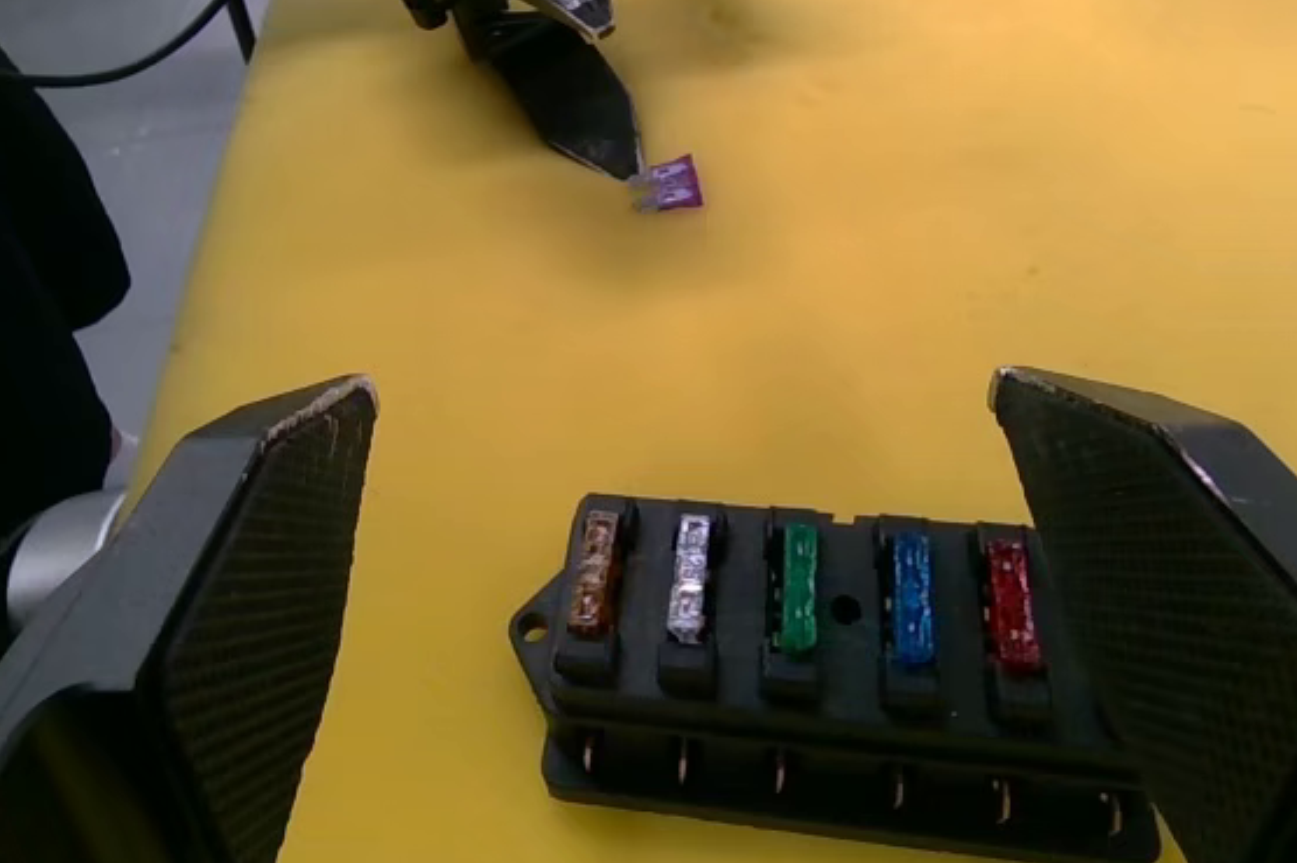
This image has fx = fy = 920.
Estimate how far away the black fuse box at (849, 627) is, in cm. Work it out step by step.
Real size ≈ 5.1 cm
Edges: (822, 830), (865, 516)
Size in pixels = √((865 - 822)² + (830 - 516)²) = 317 px
Depth = focal length · real size / size in pixels = 920 · 5.1 / 317 = 14.8 cm
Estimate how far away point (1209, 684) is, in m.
0.069
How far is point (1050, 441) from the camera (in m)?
0.094
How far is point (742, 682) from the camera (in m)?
0.142
